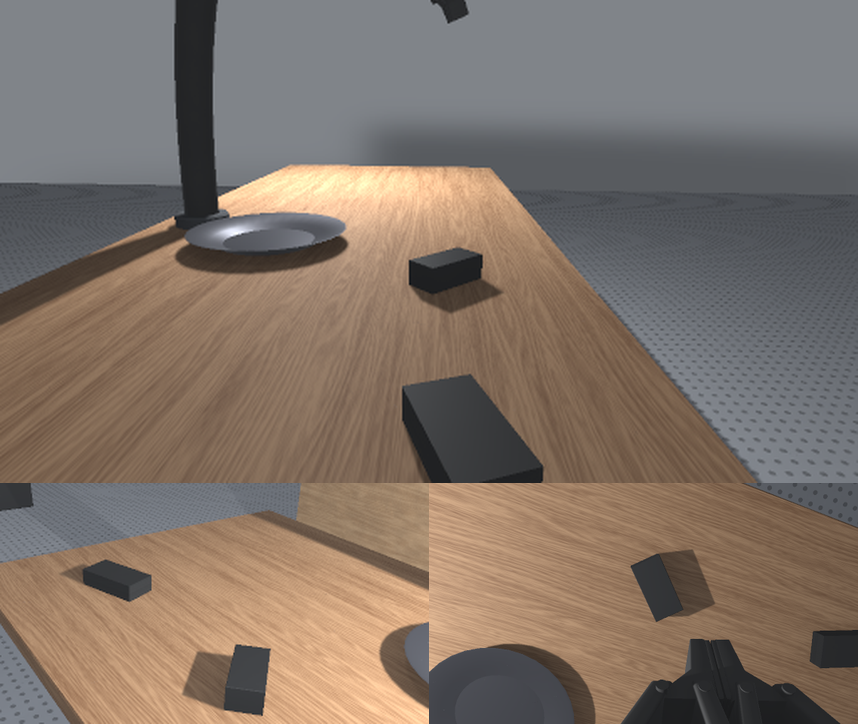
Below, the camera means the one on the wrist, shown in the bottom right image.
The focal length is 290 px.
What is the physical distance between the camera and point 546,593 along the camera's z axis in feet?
1.406

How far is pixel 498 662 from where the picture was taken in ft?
1.419

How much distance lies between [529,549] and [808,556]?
41.7cm

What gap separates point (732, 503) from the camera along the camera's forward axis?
41.6 centimetres

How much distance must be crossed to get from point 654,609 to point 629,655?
9.5 centimetres

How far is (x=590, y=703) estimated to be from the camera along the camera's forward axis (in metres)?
0.467

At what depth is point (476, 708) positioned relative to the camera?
0.454 meters

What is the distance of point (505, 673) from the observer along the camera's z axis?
17.46 inches

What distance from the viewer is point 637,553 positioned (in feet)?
1.390

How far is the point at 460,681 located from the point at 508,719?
9.4 cm

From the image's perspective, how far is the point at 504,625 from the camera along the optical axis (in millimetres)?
435

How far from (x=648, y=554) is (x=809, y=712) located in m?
0.350

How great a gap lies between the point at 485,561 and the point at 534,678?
7.38 inches

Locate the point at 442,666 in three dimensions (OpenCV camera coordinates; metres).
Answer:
(-0.293, 0.092, 0.422)

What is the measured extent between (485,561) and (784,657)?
1.587 feet

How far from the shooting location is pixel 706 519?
1.375ft

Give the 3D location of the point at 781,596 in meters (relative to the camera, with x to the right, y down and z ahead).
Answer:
(0.215, -0.011, 0.447)

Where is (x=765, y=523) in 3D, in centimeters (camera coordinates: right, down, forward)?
(18.0, -11.9, 42.4)
